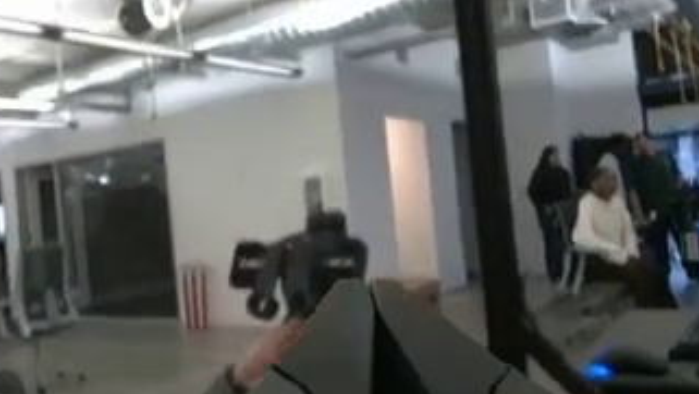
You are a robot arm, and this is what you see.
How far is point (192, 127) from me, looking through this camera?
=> ~5.53 meters.
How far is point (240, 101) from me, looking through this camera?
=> ~5.52 meters.
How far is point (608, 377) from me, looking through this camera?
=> ~1.20 meters.
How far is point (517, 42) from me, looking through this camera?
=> ~5.55 meters.
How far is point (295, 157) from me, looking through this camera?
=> ~5.44 meters.
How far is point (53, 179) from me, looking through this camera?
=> ~5.34 meters.
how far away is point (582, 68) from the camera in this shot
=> ~5.48 meters.
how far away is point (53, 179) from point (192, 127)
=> ~1.15 meters.
